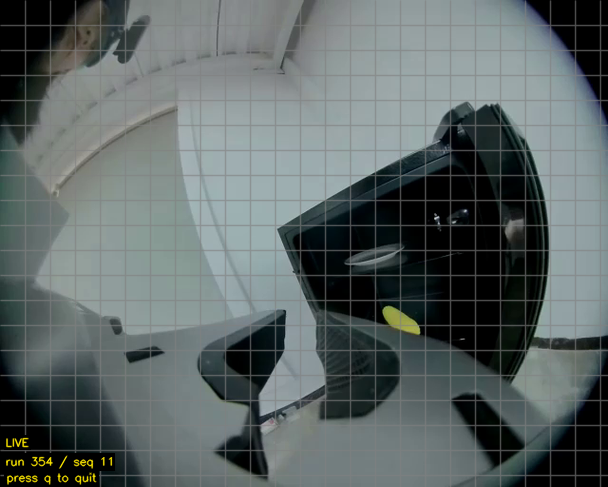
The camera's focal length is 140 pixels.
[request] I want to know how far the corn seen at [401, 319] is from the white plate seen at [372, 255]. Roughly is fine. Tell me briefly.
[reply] About 19 cm.
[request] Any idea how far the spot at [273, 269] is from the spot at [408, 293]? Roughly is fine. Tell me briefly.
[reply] roughly 61 cm
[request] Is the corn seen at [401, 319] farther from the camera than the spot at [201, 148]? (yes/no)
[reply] no
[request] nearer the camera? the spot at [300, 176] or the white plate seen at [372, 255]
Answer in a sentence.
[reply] The white plate seen at [372, 255] sits closer.
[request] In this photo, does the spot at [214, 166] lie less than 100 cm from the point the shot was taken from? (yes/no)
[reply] yes
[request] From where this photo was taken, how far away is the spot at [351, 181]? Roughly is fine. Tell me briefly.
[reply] Maybe 91 cm.
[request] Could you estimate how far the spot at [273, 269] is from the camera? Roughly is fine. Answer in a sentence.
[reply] The camera is 71 cm from the spot at [273, 269].
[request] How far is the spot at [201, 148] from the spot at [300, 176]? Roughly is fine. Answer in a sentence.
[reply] I get 62 cm.
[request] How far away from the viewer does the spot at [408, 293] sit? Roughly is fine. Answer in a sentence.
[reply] It's roughly 45 cm from the lens.
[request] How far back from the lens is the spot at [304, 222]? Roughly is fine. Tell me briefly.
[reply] Depth: 28 cm.
